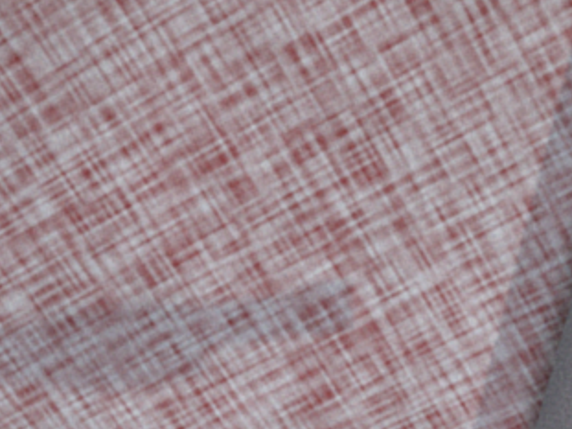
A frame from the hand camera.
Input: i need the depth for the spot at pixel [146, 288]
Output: About 291 mm.
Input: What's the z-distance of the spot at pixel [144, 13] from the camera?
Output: About 264 mm.
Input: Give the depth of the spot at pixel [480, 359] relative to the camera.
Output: About 285 mm.
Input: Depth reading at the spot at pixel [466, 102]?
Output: About 261 mm.
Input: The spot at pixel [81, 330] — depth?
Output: About 298 mm.
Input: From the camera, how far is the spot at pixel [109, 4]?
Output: About 264 mm.
